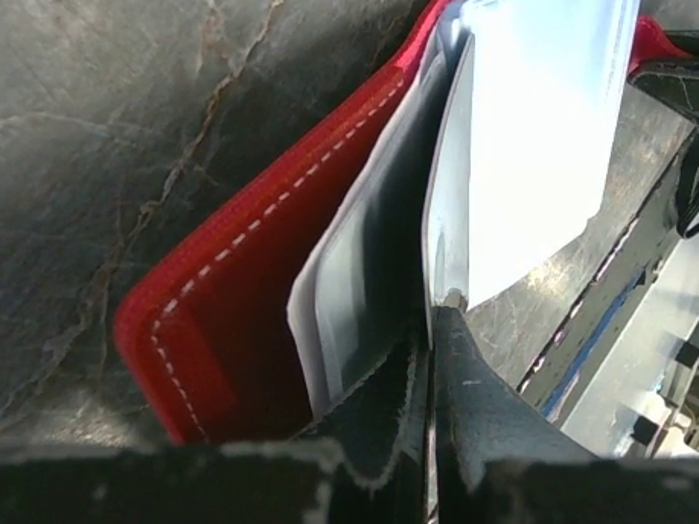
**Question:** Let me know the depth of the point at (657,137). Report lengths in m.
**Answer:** 0.280 m or so.

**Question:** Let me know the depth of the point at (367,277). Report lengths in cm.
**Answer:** I'd say 12.1 cm.

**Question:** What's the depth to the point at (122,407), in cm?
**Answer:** The depth is 11.2 cm.

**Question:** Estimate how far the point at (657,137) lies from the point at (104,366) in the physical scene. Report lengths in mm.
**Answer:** 258 mm

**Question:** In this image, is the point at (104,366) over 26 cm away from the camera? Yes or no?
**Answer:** no

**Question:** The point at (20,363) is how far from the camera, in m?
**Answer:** Estimated at 0.094 m.

